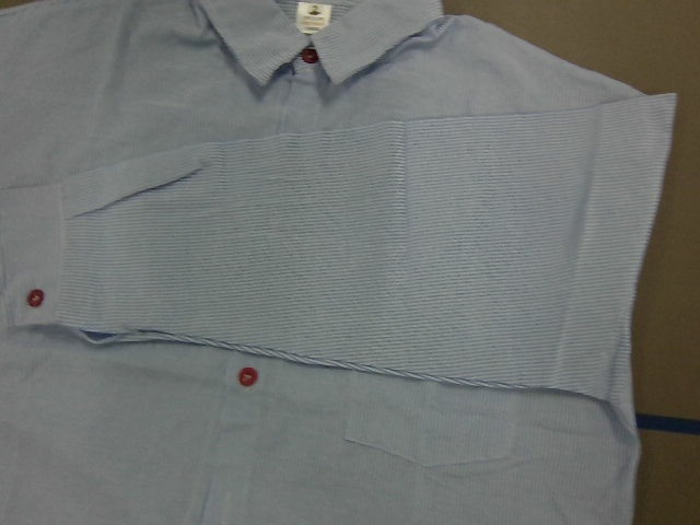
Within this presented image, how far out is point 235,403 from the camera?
0.346 meters

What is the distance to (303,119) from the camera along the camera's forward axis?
37.4 centimetres

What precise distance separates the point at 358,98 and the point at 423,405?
0.225 meters

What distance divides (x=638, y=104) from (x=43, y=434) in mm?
482

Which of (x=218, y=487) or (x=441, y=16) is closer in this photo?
(x=218, y=487)

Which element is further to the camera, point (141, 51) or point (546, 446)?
point (141, 51)

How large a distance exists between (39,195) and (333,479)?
11.42 inches

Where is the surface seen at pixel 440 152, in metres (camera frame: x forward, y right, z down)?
(0.369, 0.065, -0.079)

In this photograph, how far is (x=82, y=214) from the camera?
1.194 ft

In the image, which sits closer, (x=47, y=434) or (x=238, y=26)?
(x=47, y=434)

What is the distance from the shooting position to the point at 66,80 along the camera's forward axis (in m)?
0.381

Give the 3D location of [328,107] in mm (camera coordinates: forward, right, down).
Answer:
(375, -17, -114)

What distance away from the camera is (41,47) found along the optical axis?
1.267 feet

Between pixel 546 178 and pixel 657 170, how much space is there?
0.255 ft

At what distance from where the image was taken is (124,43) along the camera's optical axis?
385 millimetres

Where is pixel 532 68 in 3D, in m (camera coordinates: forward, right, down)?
(0.380, 0.136, -0.145)

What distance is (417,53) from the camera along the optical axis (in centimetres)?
38.0

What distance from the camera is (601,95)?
0.376m

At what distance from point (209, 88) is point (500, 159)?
0.222 m

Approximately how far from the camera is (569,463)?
339 millimetres

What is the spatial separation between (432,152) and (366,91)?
67mm
